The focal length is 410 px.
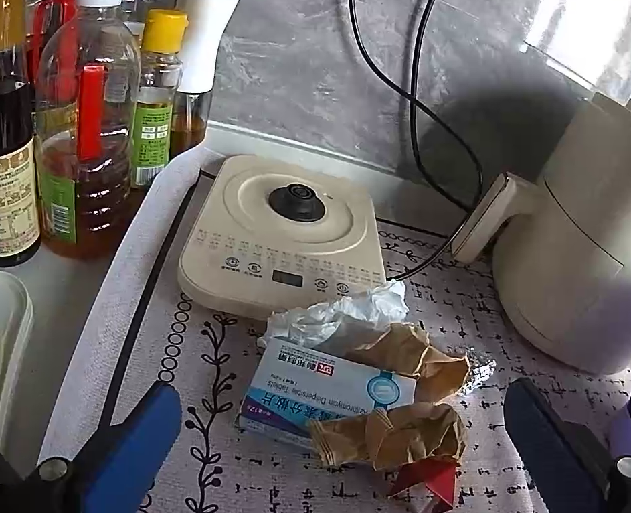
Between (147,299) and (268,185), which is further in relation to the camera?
(268,185)

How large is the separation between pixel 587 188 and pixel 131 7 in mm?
442

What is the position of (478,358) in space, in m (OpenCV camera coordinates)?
(0.150, 0.094, 0.350)

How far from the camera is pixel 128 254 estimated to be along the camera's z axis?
28.8 cm

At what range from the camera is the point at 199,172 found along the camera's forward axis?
439 mm

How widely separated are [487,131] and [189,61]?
0.34 meters

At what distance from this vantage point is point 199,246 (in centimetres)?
31.6

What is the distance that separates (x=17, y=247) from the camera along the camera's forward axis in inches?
10.38

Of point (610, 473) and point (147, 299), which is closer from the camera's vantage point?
point (610, 473)

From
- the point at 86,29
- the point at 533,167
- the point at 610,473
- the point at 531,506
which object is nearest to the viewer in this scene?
the point at 610,473

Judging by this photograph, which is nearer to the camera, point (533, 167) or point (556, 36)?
point (556, 36)

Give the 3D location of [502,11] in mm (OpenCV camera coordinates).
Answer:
(199, -271, 359)

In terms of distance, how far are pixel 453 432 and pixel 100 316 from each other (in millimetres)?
225

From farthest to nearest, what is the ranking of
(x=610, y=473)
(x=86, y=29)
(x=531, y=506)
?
(x=531, y=506) > (x=86, y=29) > (x=610, y=473)

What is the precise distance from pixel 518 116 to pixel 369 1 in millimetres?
225

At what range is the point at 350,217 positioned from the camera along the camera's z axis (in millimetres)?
416

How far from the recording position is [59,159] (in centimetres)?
24.8

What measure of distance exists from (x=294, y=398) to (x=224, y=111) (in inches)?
13.22

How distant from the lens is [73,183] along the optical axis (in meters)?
0.26

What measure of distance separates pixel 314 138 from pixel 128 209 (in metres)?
0.23

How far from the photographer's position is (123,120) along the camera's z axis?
0.873 ft

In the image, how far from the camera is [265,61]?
407 mm

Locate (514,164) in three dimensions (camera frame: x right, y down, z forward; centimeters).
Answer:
(25.4, -12.0, 47.5)
